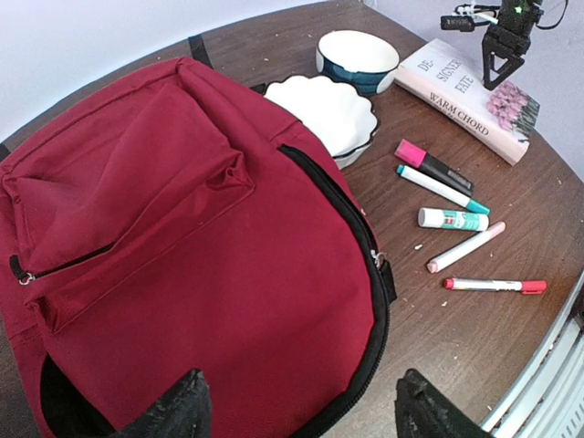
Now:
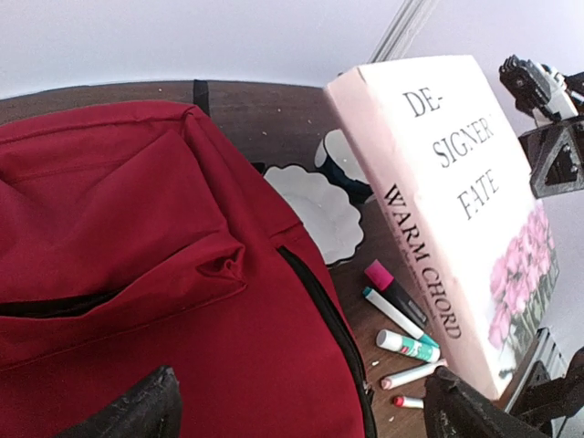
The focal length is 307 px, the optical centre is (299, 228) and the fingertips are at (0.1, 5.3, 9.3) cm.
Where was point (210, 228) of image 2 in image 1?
[212, 149]
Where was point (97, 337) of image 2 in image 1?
[135, 270]
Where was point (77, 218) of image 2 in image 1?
[99, 181]
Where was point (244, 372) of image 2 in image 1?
[256, 264]
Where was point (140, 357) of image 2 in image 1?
[171, 275]
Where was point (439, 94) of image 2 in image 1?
out of view
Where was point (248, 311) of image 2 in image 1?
[257, 209]
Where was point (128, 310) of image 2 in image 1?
[155, 239]
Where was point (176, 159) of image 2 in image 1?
[175, 105]
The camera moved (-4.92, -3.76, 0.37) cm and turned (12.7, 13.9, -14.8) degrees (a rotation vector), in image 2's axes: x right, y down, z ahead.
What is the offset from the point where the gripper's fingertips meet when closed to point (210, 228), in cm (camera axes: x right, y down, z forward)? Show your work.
In image 1: (212, 149)
Lens distortion: small
Corrected for the turn = (212, 149) rotated by (-12.7, -13.9, 14.8) degrees = (147, 184)
Parallax in x = 147 − 210 = -63 px
Pixels from centre = 147 − 299 = -152 px
Depth = (focal length × move right − pixels from centre × move ahead) ÷ parallax = (307 × (-4.92) − (-152) × 0.37) ÷ (-63) = (-1510.44 − (-56.24)) ÷ (-63) = -1454.2 ÷ (-63) = 23.1 cm
Right of the camera ≈ -6.9 cm
Down from the camera ≈ 0.0 cm
Offset = (right, down, depth) − fingertips = (-6.9, 0.0, 23.1) − (0.1, 5.3, 9.3) = (-7.0, -5.3, 13.8) cm
Between the fingers? no
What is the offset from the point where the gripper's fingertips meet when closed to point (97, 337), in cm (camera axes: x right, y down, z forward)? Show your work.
In image 1: (135, 270)
Lens distortion: too large to triangulate
Depth by eye ≈ 16.5 cm
Right of the camera ≈ -13.5 cm
Down from the camera ≈ 7.2 cm
Offset = (right, down, depth) − fingertips = (-13.5, 7.2, 16.5) − (0.1, 5.3, 9.3) = (-13.6, 1.9, 7.2) cm
Between the fingers? no
